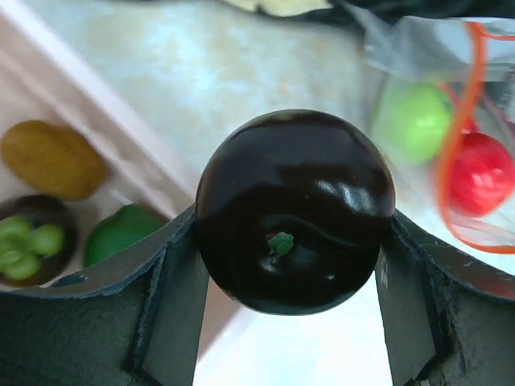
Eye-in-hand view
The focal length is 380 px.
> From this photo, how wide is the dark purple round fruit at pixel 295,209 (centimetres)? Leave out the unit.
5.7
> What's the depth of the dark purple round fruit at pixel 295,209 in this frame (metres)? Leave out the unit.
0.105
